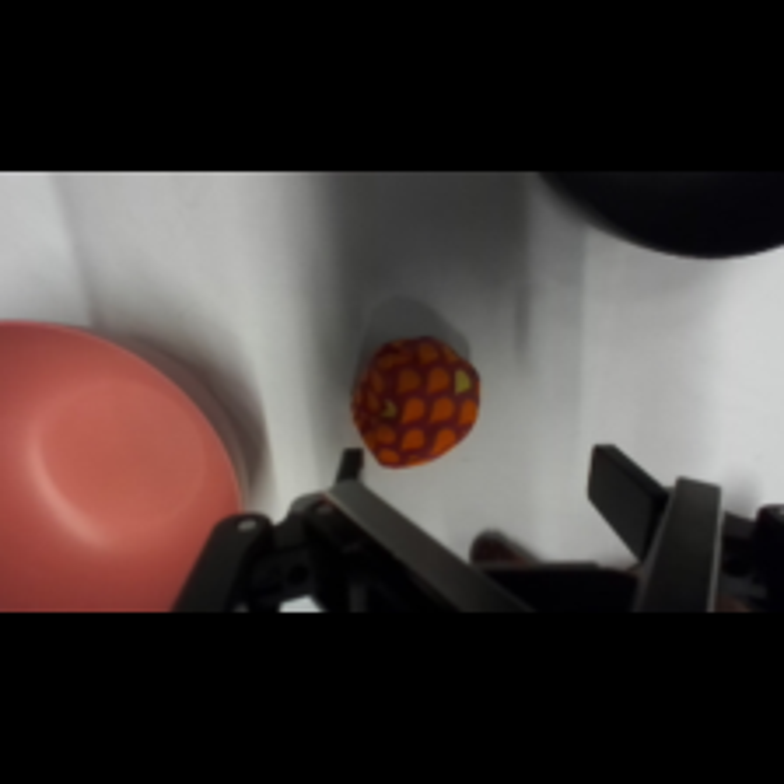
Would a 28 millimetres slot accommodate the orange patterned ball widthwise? Nope.
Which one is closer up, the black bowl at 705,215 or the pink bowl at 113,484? The black bowl.
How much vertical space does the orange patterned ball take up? 48 millimetres.
